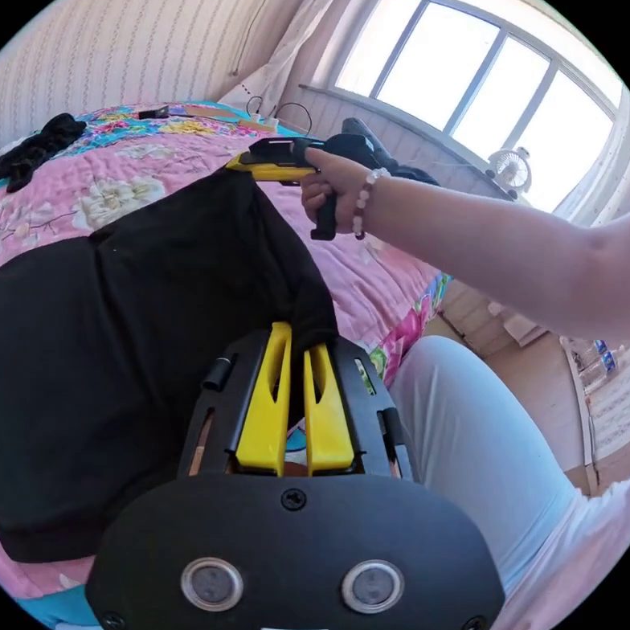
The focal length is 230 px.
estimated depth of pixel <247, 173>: 237 millimetres
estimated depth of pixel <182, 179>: 360 millimetres
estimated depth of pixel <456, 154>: 1067 millimetres
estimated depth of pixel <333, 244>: 385 millimetres
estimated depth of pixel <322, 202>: 224 millimetres
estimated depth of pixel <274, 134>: 869 millimetres
